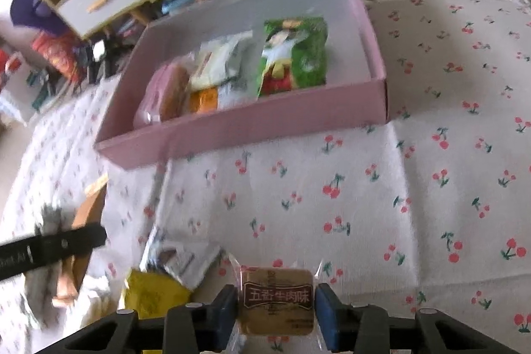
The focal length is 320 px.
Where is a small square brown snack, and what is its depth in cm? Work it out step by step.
Location: (277, 300)
Opposite edges: (276, 336), (277, 268)
Apparent span = √((277 − 276)² + (336 − 268)²) = 68 px
Actual span ≈ 3.0 cm
Depth = focal length × actual span ÷ apparent span = 320 × 3.0 ÷ 68 = 14.1 cm
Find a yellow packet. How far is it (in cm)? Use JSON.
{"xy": [153, 299], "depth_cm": 20.1}
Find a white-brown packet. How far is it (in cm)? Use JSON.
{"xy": [183, 257], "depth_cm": 21.2}
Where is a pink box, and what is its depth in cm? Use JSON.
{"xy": [233, 129], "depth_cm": 23.0}
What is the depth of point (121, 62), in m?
1.115
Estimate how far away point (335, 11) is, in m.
0.289
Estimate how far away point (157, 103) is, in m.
0.268
